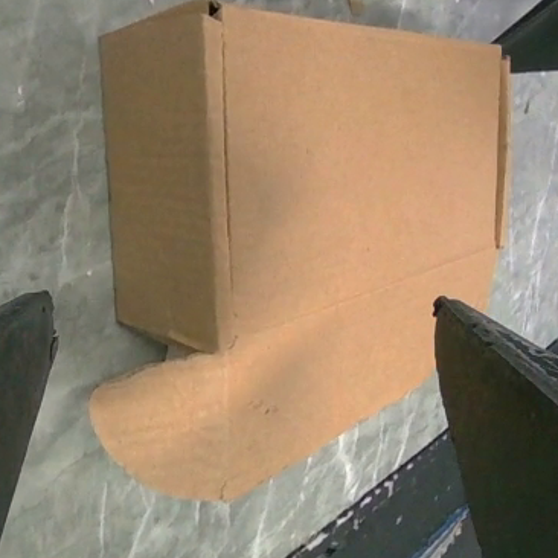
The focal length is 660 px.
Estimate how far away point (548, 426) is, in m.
0.088
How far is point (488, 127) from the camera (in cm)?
29.0
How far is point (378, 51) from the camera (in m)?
0.223
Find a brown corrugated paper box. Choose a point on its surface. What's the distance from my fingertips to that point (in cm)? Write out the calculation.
Where the fingertips would meet: at (241, 308), depth ≈ 14.9 cm
Brown corrugated paper box: at (308, 134), depth ≈ 19.9 cm
Ahead = object depth - fingertip depth = 19.9 - 14.9 = 5.0 cm
Right of the fingertips ≈ 1.8 cm
Down from the fingertips ≈ -4.7 cm
Total distance = √(ahead² + right² + down²) = √(5.0² + 1.8² + (-4.7)²) = 7.1 cm
